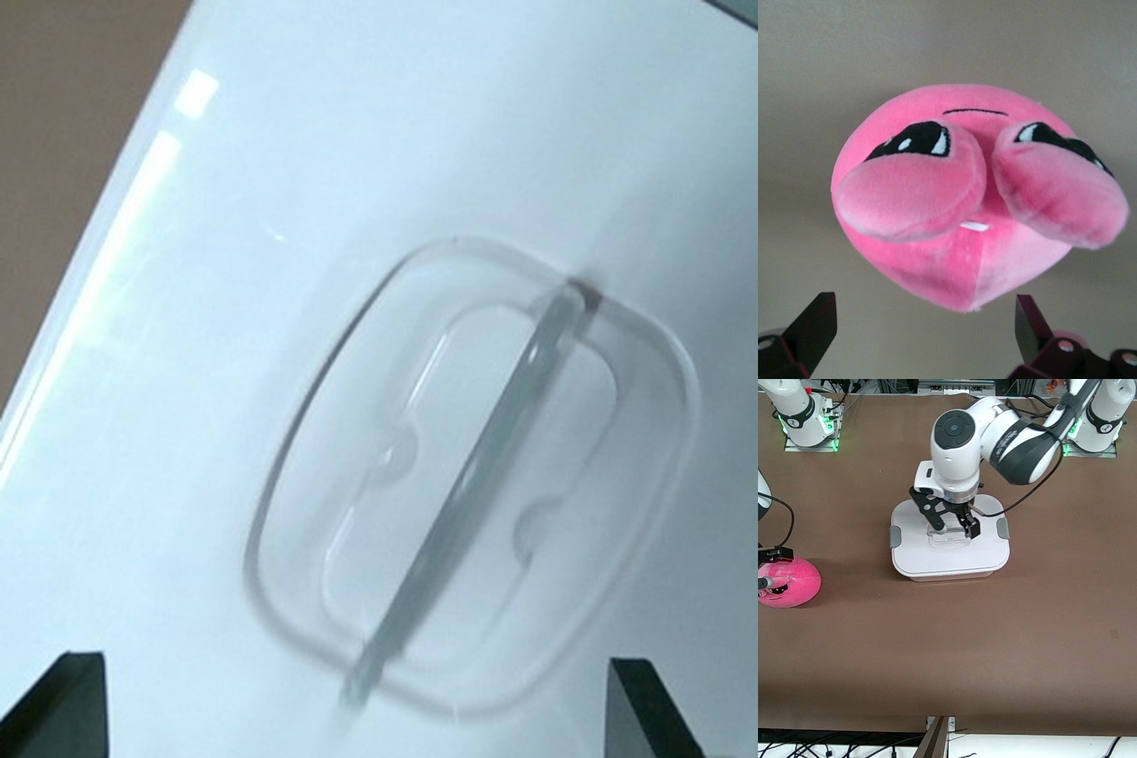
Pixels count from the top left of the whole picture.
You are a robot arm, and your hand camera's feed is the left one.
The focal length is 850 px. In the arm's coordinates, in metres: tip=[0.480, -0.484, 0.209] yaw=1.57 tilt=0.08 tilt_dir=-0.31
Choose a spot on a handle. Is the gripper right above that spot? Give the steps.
Handle: pixel (473, 481)
Going straight down, the gripper lands at: (382, 537)
Gap right in the picture ≈ 0.025 m
Gap up in the picture ≈ 0.015 m
Picture right, in the arm's axes = (cos(yaw), sin(yaw)) = (cos(1.57), sin(1.57)) = (0.001, 1.000)
Picture up, in the arm's axes = (-sin(yaw), cos(yaw)) = (-1.000, 0.001)
Move = gap right × picture right + gap up × picture up = 0.025 × (0.001, 1.000) + 0.015 × (-1.000, 0.001) = (-0.015, 0.025) m
Target = tip + move = (0.480, -0.484) + (-0.015, 0.025) = (0.465, -0.459) m
Distance to move = √((-0.015)² + 0.025²) = 0.029 m
Lined up (within 0.02 m)? 0.029 ≥ 0.02, so no
